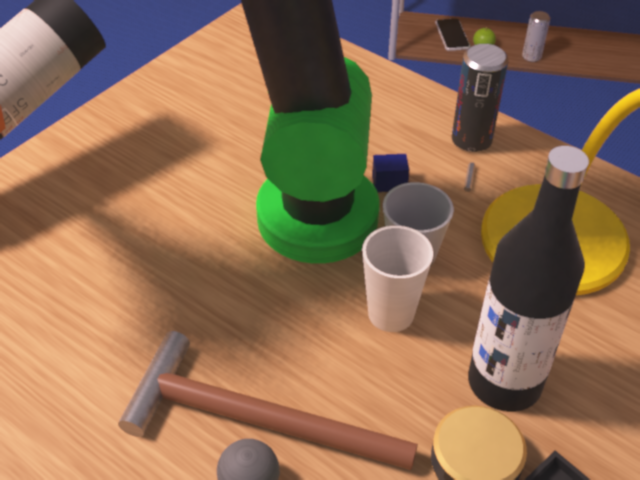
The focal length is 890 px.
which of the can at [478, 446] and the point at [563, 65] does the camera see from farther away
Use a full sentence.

Checking the can at [478, 446] against the point at [563, 65], the farther from the camera turns out to be the point at [563, 65].

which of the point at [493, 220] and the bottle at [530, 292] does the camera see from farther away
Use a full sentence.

Checking the point at [493, 220] against the bottle at [530, 292], the farther from the camera turns out to be the point at [493, 220].

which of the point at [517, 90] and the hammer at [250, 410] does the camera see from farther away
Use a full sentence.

Checking the point at [517, 90] against the hammer at [250, 410], the farther from the camera turns out to be the point at [517, 90].

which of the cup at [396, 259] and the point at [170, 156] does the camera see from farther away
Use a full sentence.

Checking the cup at [396, 259] against the point at [170, 156], the farther from the camera turns out to be the point at [170, 156].

